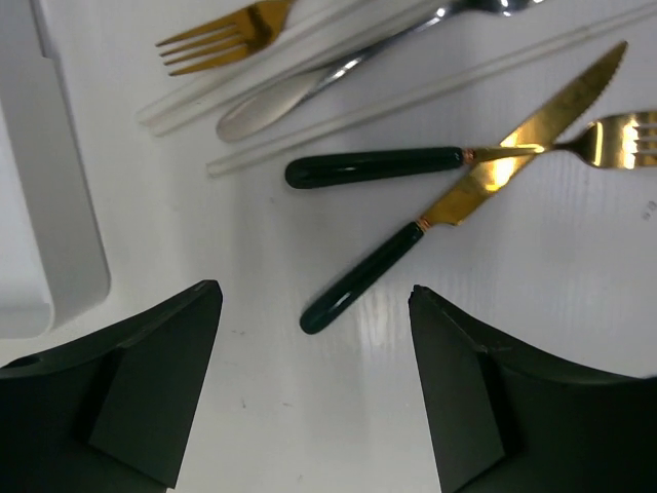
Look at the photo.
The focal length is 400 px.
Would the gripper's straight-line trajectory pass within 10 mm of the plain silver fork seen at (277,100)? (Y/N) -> N
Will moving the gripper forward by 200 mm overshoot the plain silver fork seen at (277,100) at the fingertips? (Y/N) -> Y
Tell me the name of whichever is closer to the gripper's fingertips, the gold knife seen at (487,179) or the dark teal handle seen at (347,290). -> dark teal handle
